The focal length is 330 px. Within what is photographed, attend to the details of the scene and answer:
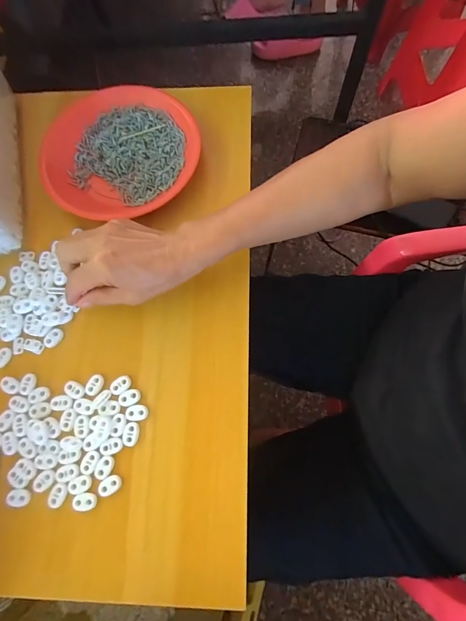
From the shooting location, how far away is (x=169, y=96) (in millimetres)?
429

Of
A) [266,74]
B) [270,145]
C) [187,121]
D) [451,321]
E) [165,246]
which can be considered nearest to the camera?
[451,321]

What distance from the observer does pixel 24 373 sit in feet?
1.178

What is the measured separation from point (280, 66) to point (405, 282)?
105.6cm

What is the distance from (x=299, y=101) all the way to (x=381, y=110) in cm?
26.2

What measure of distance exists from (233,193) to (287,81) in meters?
0.955

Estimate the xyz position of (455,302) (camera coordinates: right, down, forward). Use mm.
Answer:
(186, -7, 280)

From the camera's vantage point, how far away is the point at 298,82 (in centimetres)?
112.7

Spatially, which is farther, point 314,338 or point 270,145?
point 270,145

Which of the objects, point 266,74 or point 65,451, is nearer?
point 65,451

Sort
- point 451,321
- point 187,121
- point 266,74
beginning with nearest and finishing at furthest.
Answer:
point 451,321
point 187,121
point 266,74

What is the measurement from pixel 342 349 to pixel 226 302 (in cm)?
16.0

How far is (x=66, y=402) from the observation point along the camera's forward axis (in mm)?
346

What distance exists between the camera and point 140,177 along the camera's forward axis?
1.367 ft

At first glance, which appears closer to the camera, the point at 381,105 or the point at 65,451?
the point at 65,451

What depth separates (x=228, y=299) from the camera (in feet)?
1.227

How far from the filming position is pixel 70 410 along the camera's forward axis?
344mm

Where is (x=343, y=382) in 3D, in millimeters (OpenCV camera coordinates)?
(149, 97, 451)

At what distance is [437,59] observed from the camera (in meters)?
1.078

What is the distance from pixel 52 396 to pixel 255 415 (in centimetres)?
57.8

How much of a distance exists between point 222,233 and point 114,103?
268 millimetres

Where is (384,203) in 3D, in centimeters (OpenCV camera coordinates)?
(15.1, -10.6, 33.3)

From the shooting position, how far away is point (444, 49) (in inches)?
41.17
